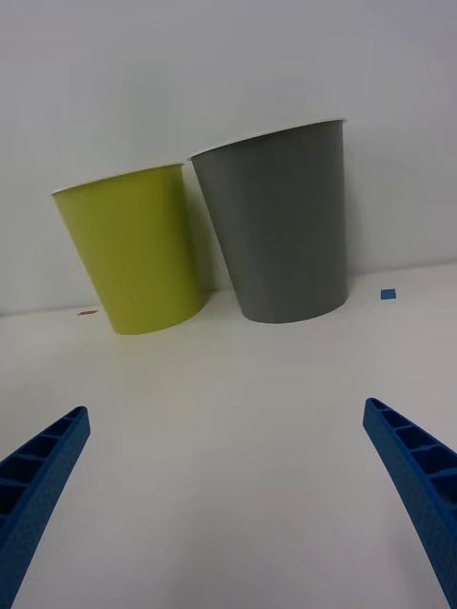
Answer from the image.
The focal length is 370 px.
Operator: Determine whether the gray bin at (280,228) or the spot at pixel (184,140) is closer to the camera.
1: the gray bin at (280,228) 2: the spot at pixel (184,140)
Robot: 1
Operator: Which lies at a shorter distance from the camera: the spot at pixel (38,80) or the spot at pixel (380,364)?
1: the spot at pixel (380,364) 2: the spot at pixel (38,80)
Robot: 1
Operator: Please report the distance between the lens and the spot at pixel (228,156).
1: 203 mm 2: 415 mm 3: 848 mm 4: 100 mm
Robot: 2
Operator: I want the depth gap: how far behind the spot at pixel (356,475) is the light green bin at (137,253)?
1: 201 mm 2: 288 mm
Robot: 2
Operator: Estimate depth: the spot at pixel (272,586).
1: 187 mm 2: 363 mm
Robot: 1
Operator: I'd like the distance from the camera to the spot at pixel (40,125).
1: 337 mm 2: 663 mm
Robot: 2
